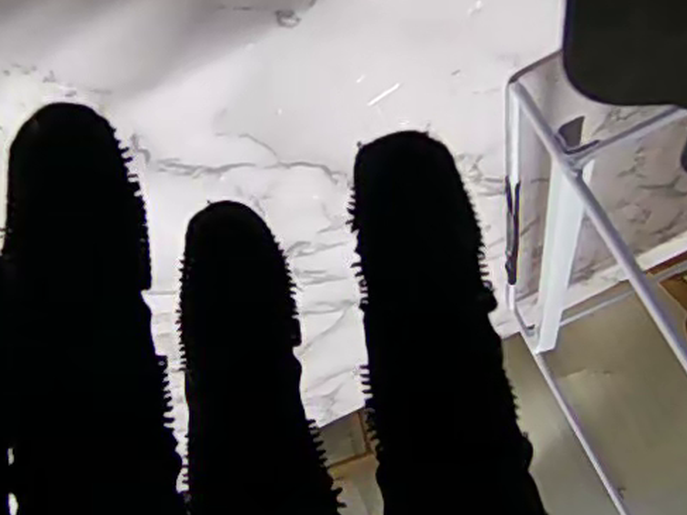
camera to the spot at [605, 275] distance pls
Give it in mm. 500 mm from the camera.
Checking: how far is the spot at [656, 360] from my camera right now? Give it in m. Approximately 0.812 m.
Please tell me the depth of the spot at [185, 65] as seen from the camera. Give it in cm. 17.2 cm or so.
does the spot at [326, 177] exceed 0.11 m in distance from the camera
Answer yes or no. Yes.
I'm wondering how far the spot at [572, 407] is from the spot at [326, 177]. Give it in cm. They're about 63.1 cm apart.
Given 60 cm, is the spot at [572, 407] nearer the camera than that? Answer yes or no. No.
